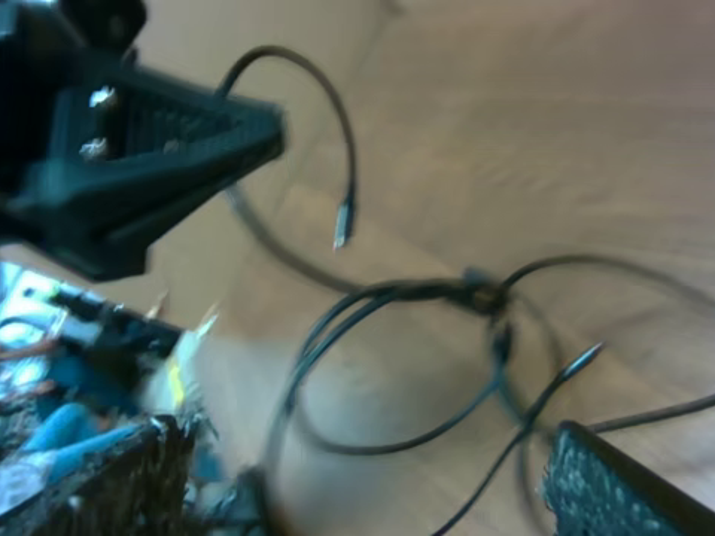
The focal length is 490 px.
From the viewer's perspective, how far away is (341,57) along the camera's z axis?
94.5 cm

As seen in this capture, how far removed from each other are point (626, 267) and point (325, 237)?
48.9cm

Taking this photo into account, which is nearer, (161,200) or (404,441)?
(161,200)

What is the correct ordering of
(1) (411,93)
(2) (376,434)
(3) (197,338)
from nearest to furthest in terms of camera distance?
1. (2) (376,434)
2. (1) (411,93)
3. (3) (197,338)

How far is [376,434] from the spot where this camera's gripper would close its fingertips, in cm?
44.1

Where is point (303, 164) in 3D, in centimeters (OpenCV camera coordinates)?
(-10.8, -20.9, 97.9)

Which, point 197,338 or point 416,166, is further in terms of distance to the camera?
point 197,338

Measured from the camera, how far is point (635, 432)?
32.3 cm

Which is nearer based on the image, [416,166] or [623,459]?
[623,459]

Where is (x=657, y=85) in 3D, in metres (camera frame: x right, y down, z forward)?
(0.271, -0.164, 0.421)

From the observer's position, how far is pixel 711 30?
0.403 m

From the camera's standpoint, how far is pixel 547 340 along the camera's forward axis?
1.322ft

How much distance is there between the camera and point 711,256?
331 mm

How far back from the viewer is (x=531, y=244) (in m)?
0.458

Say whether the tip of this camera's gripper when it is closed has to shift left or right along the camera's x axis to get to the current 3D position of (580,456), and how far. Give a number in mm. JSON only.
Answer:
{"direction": "right", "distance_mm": 35}

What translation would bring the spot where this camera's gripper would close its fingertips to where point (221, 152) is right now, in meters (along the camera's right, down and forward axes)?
(-0.052, -0.075, 0.078)

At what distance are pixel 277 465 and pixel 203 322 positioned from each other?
472mm

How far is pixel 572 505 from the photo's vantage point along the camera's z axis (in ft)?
0.275

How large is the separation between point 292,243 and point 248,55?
0.348 m

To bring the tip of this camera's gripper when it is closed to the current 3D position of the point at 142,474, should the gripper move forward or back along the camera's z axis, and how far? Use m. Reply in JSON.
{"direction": "back", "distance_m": 0.019}

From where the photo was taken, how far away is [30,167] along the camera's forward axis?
164 mm

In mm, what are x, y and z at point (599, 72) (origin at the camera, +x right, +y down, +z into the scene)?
(247, -200, 481)

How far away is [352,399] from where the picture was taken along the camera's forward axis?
56.5cm

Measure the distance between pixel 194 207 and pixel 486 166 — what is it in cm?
43.6

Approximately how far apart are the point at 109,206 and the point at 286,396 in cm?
54.7

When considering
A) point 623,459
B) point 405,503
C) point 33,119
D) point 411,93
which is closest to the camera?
point 623,459

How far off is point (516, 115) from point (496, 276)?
0.205 m
